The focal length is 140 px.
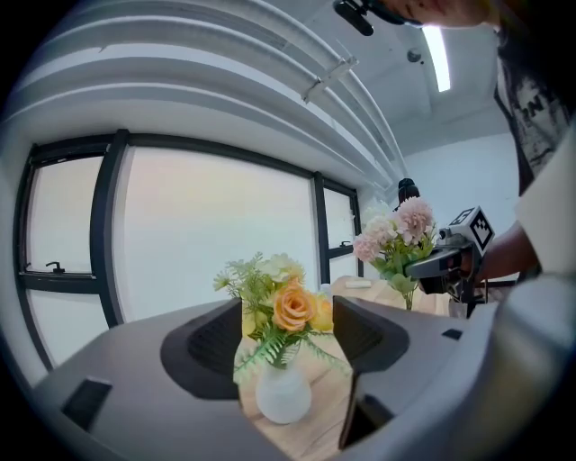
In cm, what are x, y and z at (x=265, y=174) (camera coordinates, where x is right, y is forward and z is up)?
(-18.6, 108.3, 48.0)

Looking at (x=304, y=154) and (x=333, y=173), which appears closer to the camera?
(x=304, y=154)

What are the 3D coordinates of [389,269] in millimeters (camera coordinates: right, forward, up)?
(162, 184, -62)

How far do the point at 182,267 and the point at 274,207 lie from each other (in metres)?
0.791

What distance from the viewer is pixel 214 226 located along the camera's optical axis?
81.4 centimetres

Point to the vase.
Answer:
[283,394]

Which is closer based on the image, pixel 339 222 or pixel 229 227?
pixel 229 227

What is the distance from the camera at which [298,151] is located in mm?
1002

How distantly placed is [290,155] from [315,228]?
0.731 metres

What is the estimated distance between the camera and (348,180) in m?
1.605

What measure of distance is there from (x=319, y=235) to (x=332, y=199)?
1.783 ft

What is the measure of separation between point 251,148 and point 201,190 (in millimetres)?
481

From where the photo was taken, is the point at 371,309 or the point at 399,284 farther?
the point at 399,284

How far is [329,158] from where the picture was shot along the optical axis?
1095 mm

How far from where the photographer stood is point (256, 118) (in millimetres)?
678

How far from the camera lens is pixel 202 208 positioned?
77.7 centimetres

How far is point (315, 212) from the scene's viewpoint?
1368 millimetres

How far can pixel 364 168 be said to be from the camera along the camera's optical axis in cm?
165.3
